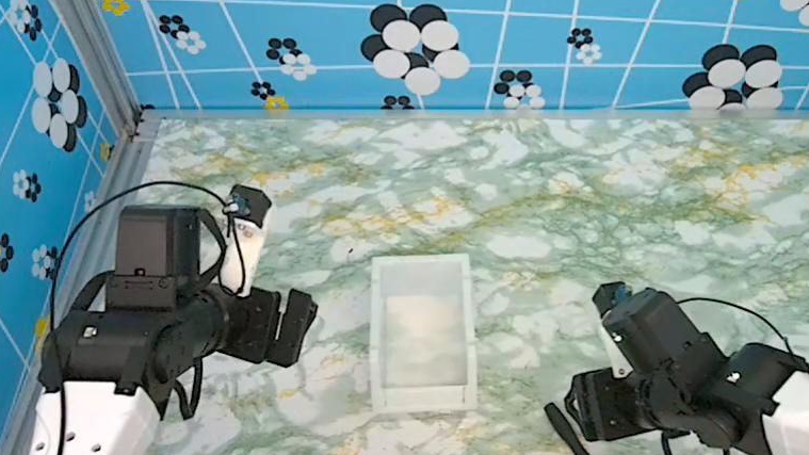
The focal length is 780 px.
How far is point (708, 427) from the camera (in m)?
0.611
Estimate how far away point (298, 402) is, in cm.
93.2
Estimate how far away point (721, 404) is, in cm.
60.2
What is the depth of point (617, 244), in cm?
107.3
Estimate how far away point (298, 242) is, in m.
1.079
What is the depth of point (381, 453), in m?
0.893
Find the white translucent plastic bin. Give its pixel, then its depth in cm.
(424, 337), 98.2 cm
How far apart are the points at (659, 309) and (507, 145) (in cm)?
56.8
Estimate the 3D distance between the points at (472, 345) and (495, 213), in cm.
26.0
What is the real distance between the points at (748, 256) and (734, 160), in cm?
17.4
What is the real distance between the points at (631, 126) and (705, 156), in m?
0.119
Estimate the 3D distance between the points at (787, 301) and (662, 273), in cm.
16.0
